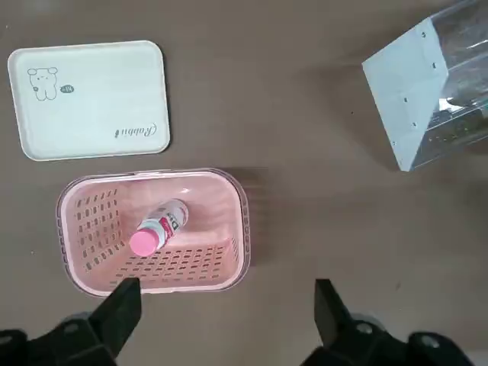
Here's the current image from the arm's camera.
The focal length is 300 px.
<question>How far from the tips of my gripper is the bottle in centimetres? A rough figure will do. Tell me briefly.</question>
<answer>approx 37 centimeters</answer>
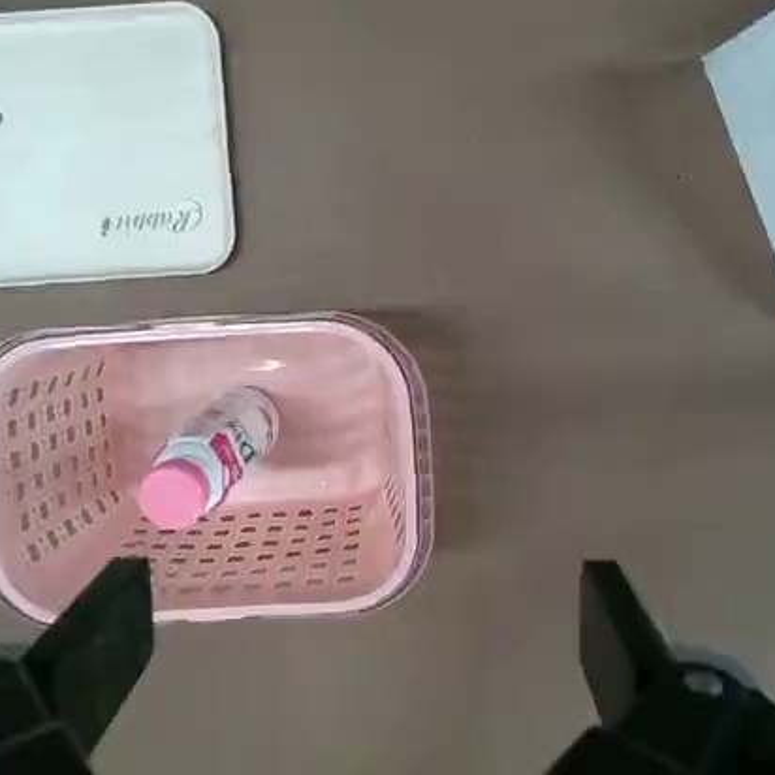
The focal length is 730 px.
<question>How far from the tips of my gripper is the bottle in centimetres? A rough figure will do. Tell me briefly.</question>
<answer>approx 36 centimeters</answer>
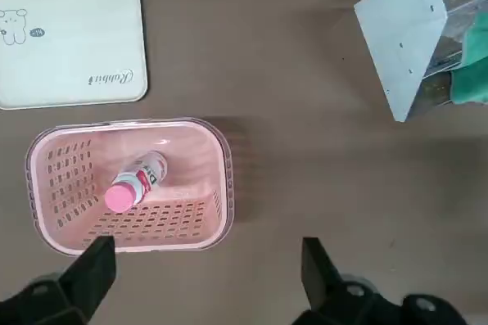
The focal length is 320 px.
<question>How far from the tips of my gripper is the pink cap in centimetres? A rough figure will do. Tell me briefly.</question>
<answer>approx 31 centimeters</answer>
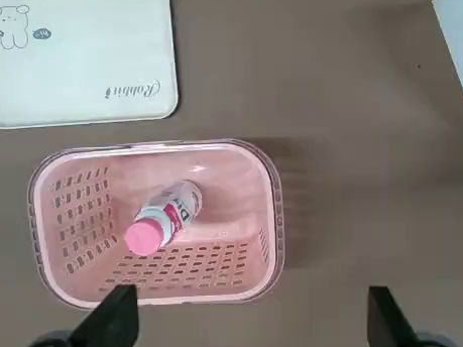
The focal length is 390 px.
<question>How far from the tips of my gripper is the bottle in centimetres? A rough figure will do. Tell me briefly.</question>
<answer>approx 35 centimeters</answer>
